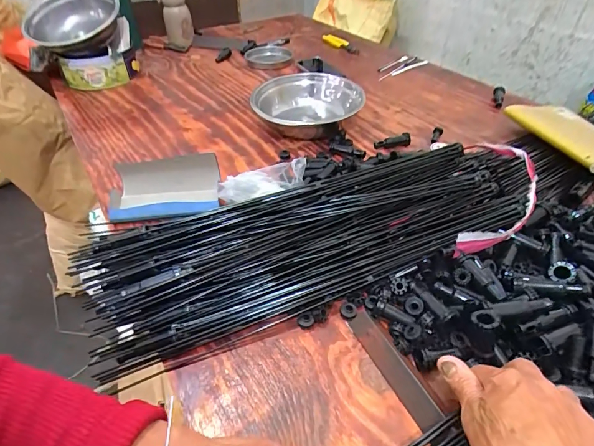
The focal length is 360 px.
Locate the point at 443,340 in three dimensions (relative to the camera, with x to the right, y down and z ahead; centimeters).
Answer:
(15.7, 12.5, 38.2)

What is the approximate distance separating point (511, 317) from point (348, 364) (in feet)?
0.560

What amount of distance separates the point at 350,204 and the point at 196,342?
253 millimetres

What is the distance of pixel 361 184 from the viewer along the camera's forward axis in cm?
48.6

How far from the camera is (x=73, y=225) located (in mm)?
1204

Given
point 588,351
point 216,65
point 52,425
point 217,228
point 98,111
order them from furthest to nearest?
point 216,65, point 98,111, point 217,228, point 588,351, point 52,425

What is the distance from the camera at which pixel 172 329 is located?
1.273 feet

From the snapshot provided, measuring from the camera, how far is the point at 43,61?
1.009 m

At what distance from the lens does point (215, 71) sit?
1.090 m

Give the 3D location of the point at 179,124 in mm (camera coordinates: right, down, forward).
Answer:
(-262, -220, 797)

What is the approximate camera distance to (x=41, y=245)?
1651 mm

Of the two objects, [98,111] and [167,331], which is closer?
[167,331]

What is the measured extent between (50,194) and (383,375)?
1.129m

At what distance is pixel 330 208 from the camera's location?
46.8 cm

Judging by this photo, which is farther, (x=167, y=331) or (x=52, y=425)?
(x=167, y=331)

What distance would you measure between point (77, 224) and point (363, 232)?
110.2 centimetres

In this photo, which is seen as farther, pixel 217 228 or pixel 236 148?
pixel 236 148

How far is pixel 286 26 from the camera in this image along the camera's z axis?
123.2cm

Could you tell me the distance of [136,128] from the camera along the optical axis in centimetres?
79.7

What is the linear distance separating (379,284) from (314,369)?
0.410ft

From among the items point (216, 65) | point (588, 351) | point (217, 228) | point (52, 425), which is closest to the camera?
point (52, 425)

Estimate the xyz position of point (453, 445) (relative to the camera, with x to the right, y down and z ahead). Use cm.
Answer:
(13.2, 18.7, 30.2)

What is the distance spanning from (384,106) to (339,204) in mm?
418
